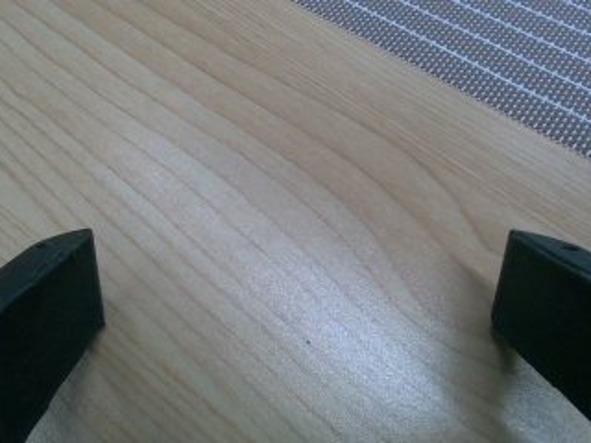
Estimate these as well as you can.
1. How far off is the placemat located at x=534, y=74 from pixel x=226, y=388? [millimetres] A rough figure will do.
135
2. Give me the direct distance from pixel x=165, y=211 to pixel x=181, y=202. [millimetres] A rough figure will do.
5
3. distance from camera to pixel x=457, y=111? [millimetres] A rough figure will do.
128
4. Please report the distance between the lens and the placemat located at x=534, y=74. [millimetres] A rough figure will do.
137
